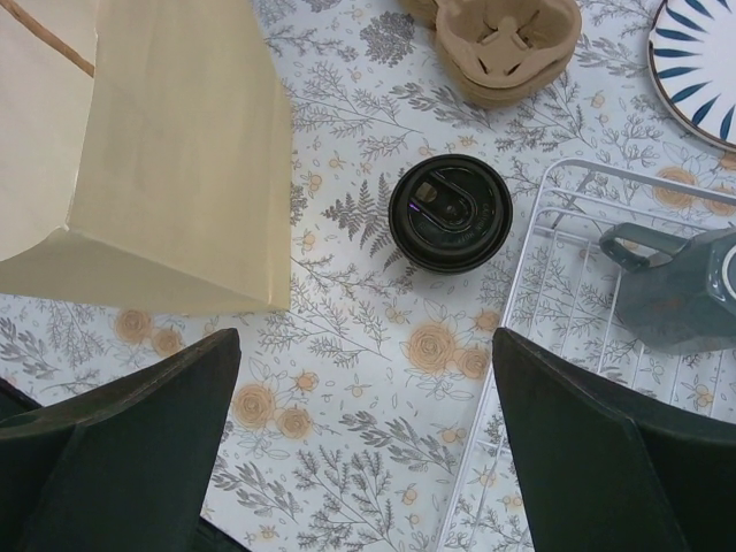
Input: Of the left or right border of the picture, which does the brown paper bag at column 146, row 169 sit away from?
(1) left
(2) right
Output: 2
Input: To push the brown paper bag at column 146, row 169 off the nearer of the photo's left and right edges, which side of it do I poke, left or right?
(1) left
(2) right
Output: 2
Input: Suppose the picture were reflected as in a mirror. Where would the lid at column 451, row 207 sit relative to the gripper, right or left?
(1) left
(2) right
Output: 1
